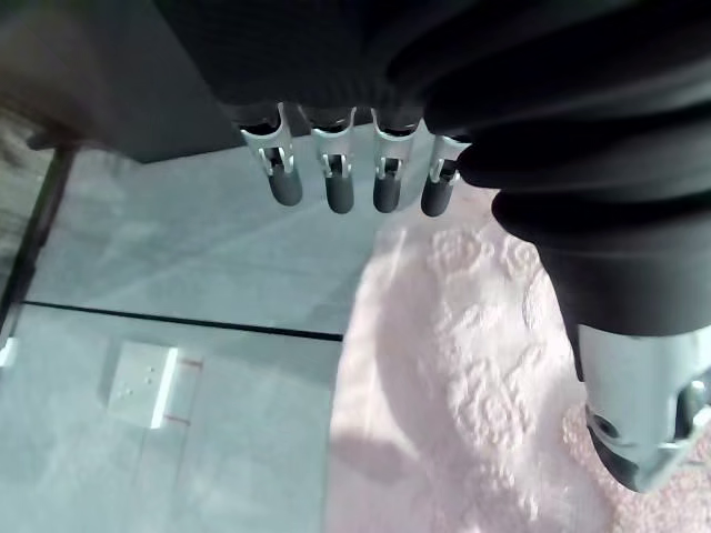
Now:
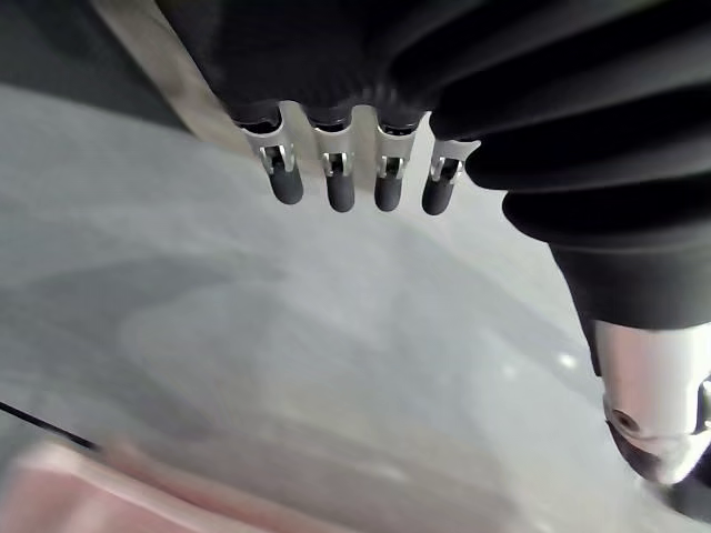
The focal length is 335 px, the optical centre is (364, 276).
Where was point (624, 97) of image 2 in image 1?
on the gripper
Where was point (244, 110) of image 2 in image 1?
on the gripper
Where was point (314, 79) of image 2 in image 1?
on the gripper
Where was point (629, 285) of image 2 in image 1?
on the gripper
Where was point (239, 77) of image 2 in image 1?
on the gripper
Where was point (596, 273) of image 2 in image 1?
on the gripper
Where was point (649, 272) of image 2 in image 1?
on the gripper
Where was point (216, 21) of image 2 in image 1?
on the gripper
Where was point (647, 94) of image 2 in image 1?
on the gripper
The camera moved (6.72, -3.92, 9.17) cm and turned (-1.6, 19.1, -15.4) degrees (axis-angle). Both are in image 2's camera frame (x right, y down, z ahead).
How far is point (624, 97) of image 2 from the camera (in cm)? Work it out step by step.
In image 1: it moves with the camera, so can't triangulate
Estimated depth ~ 4.3 cm
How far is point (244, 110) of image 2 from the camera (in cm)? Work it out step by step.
In image 1: it moves with the camera, so can't triangulate
Estimated depth ~ 9.4 cm
